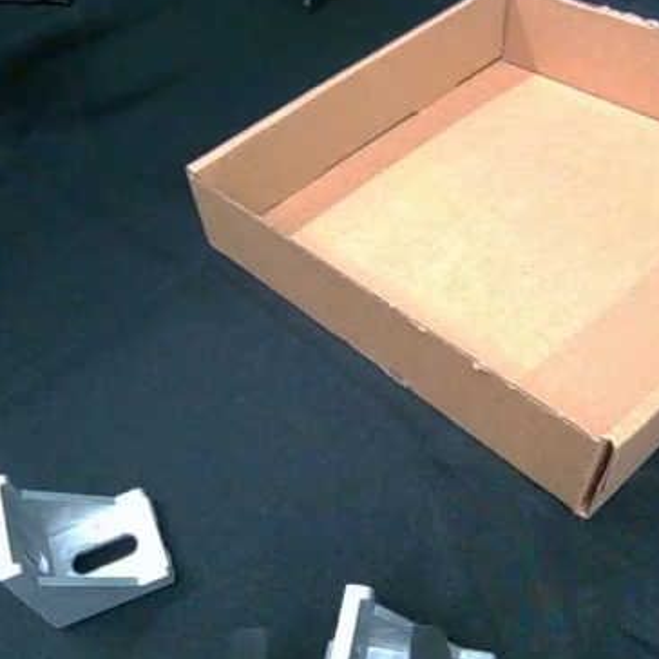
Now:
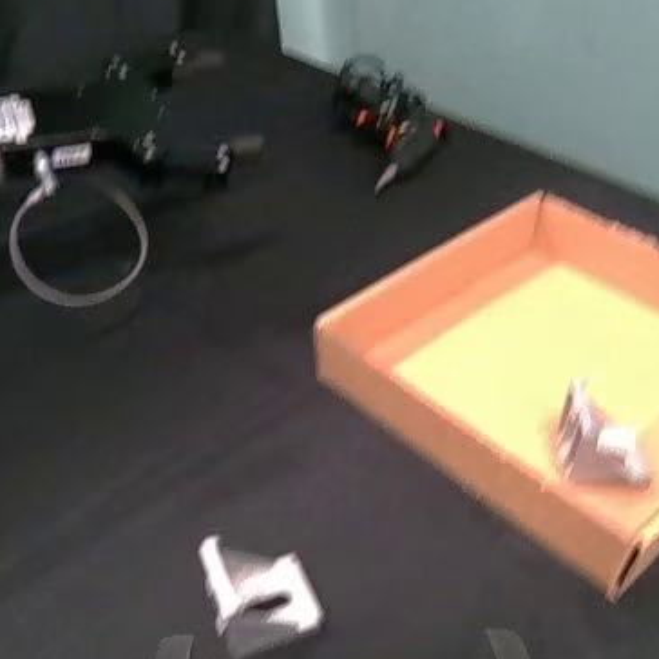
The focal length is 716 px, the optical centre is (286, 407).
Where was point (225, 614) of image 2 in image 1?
[6, 578]
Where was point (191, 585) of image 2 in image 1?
hidden
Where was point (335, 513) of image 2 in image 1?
[210, 424]
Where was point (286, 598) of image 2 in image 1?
[130, 543]
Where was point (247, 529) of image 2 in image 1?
[91, 456]
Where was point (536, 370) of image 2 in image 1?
[496, 212]
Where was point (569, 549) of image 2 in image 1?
[519, 456]
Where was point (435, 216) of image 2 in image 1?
[380, 29]
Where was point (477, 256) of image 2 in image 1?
[420, 67]
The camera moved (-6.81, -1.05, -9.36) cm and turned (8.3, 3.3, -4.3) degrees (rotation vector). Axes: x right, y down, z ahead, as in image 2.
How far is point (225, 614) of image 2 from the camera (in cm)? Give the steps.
Same point in image 1: (6, 578)
Lens distortion: small
Corrected for the turn = (6, 578) rotated by (-8.3, -3.3, 4.3) degrees = (-74, 673)
Shift in x = -74 - 225 = -299 px
Pixels from centre = -74 - 286 = -360 px
Depth = (focal length · move right - pixels from centre · move ahead) / shift = (716 · (-6.81) - (-360) · (-9.36)) / (-299) = (-4875.96 - 3369.6) / (-299) = -8245.56 / (-299) = 27.6 cm
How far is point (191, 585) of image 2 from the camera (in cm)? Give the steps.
Same point in image 1: hidden, so can't triangulate
Depth by eye ≈ 32.3 cm
